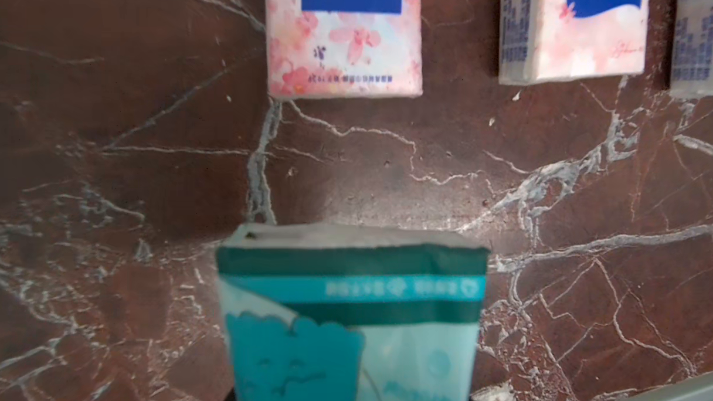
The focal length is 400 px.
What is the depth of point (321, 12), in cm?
12.5
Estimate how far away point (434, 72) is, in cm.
16.6
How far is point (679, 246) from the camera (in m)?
0.21
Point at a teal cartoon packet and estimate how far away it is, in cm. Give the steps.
Pixel: (351, 308)
Edges: (234, 374), (471, 374)
Size in the image = 471 - 234 = 237 px
True size ≈ 4.3 cm
Distance = focal length · true size / size in the image = 400 · 4.3 / 237 = 7.3 cm
